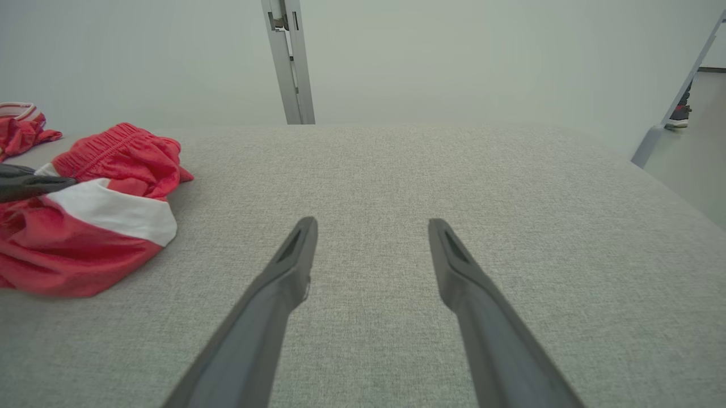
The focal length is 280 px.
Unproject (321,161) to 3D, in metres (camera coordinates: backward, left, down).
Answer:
(-0.326, 0.048, -0.048)

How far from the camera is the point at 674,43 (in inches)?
23.82

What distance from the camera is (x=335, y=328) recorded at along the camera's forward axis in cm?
17.5

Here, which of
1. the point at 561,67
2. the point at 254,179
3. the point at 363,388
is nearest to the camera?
the point at 363,388

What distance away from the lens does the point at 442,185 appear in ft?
0.937

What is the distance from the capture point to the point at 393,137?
381 mm

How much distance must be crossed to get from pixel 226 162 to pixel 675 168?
3.775ft

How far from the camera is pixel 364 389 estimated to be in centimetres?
15.1

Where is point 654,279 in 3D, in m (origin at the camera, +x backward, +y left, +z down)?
(-0.198, -0.214, 0.057)

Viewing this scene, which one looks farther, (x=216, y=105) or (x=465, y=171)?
(x=216, y=105)

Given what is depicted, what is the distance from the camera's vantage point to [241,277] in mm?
203

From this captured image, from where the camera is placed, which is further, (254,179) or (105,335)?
(254,179)

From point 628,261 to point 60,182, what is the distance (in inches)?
17.14

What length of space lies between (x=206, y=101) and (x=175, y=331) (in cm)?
69.4

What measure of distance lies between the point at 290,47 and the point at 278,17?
6.2 centimetres

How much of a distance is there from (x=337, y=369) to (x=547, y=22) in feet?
2.538

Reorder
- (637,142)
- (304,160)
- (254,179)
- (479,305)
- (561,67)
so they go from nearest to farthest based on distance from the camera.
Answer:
(479,305) → (254,179) → (304,160) → (561,67) → (637,142)

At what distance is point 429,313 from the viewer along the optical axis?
18.1 cm

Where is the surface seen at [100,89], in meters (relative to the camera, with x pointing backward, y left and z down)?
(-0.690, 0.673, -0.290)

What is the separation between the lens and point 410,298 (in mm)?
189

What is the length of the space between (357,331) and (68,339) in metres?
0.189

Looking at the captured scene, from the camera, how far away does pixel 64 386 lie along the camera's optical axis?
153 mm

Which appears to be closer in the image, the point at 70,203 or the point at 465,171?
the point at 70,203
